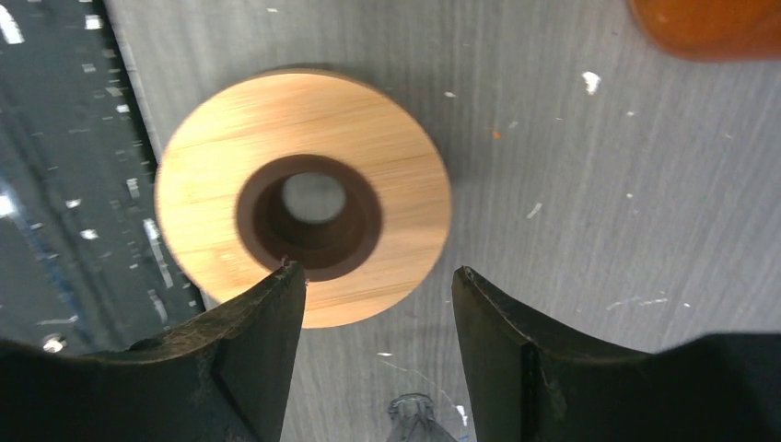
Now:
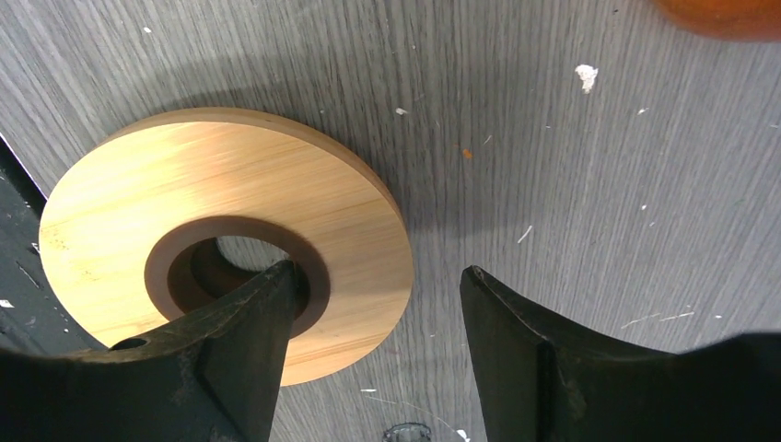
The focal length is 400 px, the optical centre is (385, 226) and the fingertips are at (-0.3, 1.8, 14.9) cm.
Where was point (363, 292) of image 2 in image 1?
[407, 238]
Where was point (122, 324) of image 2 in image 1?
[203, 248]
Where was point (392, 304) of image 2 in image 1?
[428, 252]
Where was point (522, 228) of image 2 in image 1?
[532, 205]
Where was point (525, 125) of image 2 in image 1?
[542, 116]
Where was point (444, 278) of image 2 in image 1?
[466, 243]
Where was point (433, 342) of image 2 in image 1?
[448, 308]
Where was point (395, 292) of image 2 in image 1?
[432, 240]
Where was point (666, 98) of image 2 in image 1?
[648, 105]
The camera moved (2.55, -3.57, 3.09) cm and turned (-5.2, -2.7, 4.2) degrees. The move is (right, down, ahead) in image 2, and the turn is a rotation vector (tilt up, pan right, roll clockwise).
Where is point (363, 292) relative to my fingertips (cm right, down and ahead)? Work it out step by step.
Match in image 1: (407, 238)
Lens distortion: small
Corrected for the turn = (407, 238) rotated by (5.2, 2.7, -4.2) degrees = (426, 199)
Disparity in y = 199 - 292 = -93 px
Pixels from centre = 199 - 226 = -27 px
Depth = (focal length · move down - pixels from centre · move ahead) / disparity = (400 · (-3.57) - (-27) · 3.09) / (-93) = (-1428 - (-83.43)) / (-93) = -1344.57 / (-93) = 14.5 cm
Right of the camera = (x - centre x) · depth / focal length = (363 - 385) · 14.5 / 400 = -0.8 cm
Down from the camera = (y - centre y) · depth / focal length = (292 - 226) · 14.5 / 400 = 2.4 cm
Offset = (right, down, depth) - fingertips = (-0.8, 2.4, 14.5) - (-0.3, 1.8, 14.9) = (-0.5, 0.6, -0.4) cm
Between the fingers? yes
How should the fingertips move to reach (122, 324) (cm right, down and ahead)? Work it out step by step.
Match in image 1: (203, 248)
Lens distortion: small
Corrected for the turn = (203, 248) rotated by (5.2, 2.7, -4.2) degrees = (226, 224)
Disparity in x = 226 - 122 = 104 px
Pixels from centre = 226 - 385 = -159 px
Depth = (focal length · move right - pixels from centre · move ahead) / disparity = (400 · 2.55 - (-159) · 3.09) / 104 = (1020 - (-491.31)) / 104 = 1511.31 / 104 = 14.5 cm
Right of the camera ≈ -9.7 cm
Down from the camera ≈ 3.6 cm
Offset = (right, down, depth) - fingertips = (-9.7, 3.6, 14.5) - (-0.3, 1.8, 14.9) = (-9.4, 1.8, -0.4) cm
Between the fingers? no
